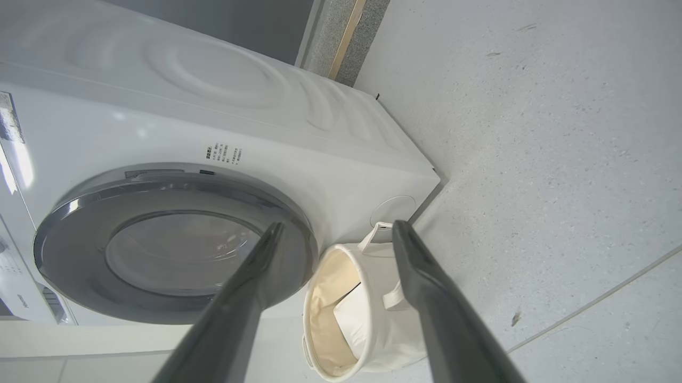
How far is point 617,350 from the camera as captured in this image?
29.6 cm

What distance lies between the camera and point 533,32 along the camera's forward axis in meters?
0.476

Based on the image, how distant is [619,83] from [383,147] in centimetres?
38.0

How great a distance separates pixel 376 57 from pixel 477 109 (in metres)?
0.516

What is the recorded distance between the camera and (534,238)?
0.412 m

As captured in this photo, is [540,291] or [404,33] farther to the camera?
[404,33]

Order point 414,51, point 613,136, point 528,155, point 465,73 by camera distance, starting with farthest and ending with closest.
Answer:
1. point 414,51
2. point 465,73
3. point 528,155
4. point 613,136

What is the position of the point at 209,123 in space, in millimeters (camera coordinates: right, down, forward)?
(-180, -91, 362)

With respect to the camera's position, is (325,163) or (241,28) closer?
(325,163)

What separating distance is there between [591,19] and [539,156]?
0.751ft

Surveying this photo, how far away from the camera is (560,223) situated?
384 mm

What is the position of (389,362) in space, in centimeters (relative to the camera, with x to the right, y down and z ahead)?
(8.6, 29.7, 44.3)

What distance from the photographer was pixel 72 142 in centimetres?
32.5

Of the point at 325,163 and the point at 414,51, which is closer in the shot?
the point at 325,163

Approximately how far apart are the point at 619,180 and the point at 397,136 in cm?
42.6

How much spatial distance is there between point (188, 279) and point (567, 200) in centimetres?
75.1

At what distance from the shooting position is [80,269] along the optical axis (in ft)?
1.462

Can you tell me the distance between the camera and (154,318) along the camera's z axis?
573 millimetres

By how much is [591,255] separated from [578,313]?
8.2 centimetres

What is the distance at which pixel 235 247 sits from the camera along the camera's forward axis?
1.969ft

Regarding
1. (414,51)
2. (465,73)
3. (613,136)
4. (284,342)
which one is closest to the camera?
(613,136)

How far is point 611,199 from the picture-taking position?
0.334 meters

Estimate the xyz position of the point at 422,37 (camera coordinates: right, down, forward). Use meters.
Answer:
(0.250, -0.454, 0.776)
